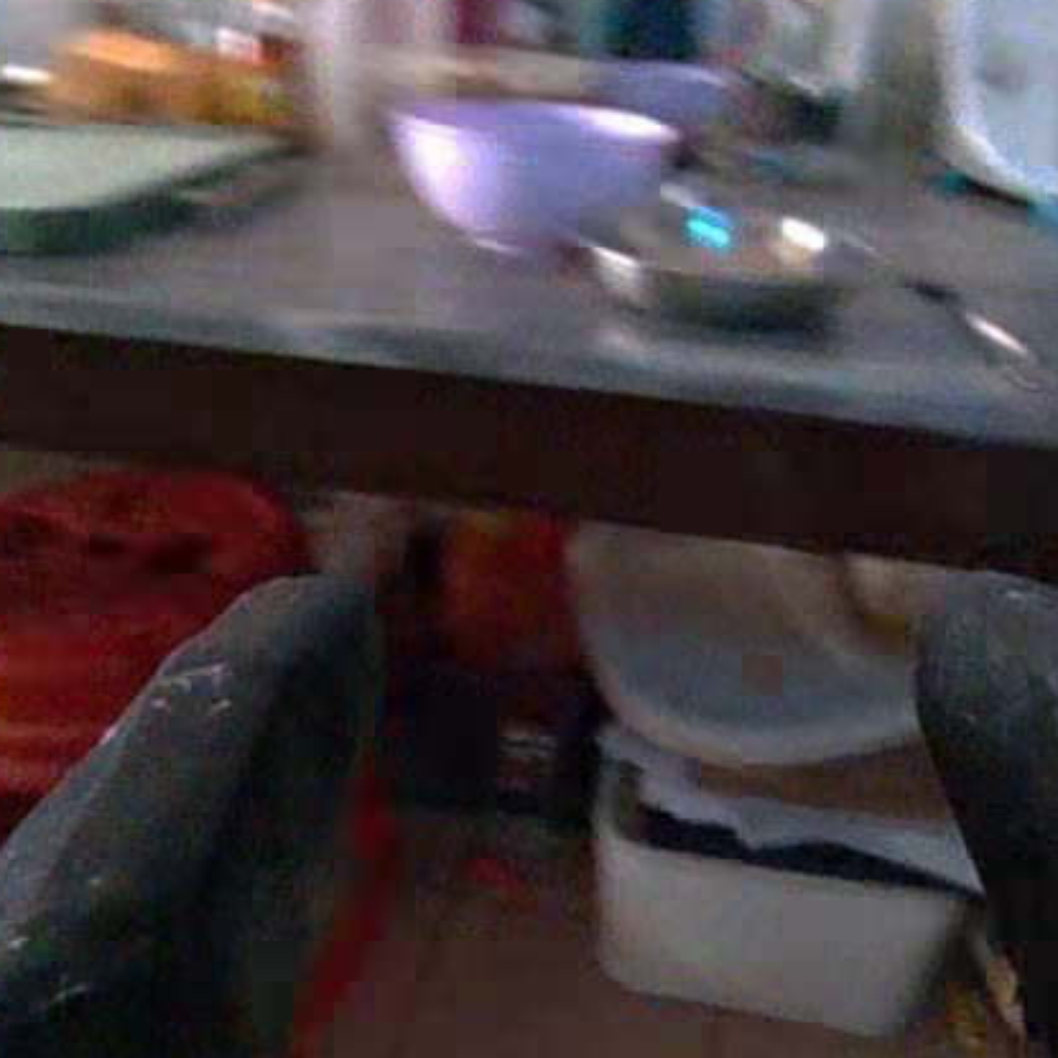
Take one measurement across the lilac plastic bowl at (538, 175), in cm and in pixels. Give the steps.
Real size: about 12.3 cm
Edge pixels: (409, 175), (661, 175)
Apparent size = 661 - 409 = 252 px
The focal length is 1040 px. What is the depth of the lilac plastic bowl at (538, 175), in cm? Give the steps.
Depth = focal length * real size / apparent size = 1040 * 12.3 / 252 = 50.8 cm
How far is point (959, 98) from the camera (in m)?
0.707
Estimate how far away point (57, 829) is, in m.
0.062
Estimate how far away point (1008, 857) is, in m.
0.080
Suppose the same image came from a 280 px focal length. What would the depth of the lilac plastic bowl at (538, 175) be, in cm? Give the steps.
Depth = focal length * real size / apparent size = 280 * 12.3 / 252 = 13.7 cm
